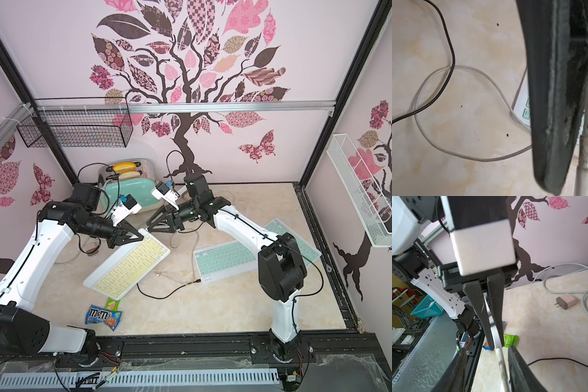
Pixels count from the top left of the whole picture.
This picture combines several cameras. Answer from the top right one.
1. Work out which of the point at (397, 113) and the point at (435, 3) is closer to the camera.
That's the point at (397, 113).
2. Work out which of the point at (400, 94) and the point at (476, 20) is closer to the camera.
That's the point at (400, 94).
3. Work out which of the point at (456, 51) and the point at (556, 26) is closer to the camera.
That's the point at (556, 26).
4. Give me the depth of the point at (474, 8).
467 millimetres or so.
